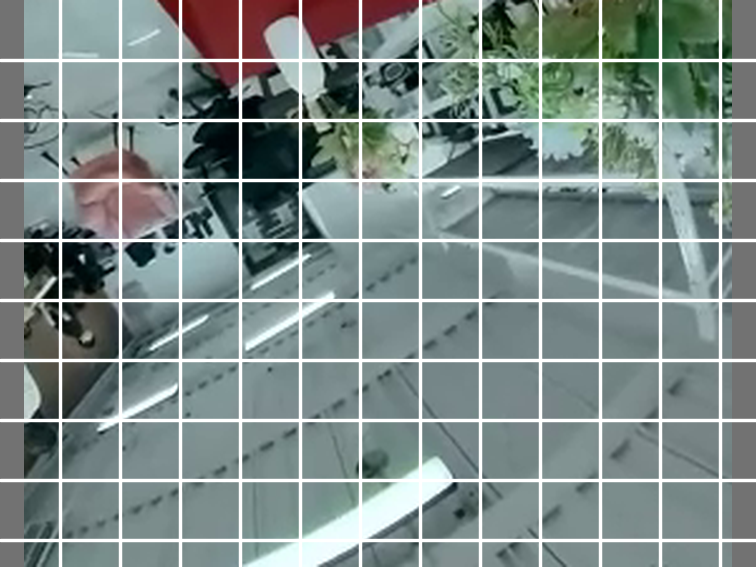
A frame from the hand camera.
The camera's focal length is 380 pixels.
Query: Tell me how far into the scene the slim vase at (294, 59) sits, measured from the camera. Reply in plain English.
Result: Its depth is about 0.47 m.
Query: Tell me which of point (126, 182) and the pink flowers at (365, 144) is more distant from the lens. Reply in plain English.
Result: Point (126, 182), it's more distant.
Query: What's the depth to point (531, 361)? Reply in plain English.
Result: Somewhere near 2.67 m.
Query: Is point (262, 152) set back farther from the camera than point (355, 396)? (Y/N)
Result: N
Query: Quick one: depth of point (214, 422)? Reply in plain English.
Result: It's roughly 4.07 m from the lens.
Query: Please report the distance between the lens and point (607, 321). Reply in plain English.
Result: Its depth is about 2.46 m.
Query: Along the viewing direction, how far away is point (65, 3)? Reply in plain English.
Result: About 0.93 m.
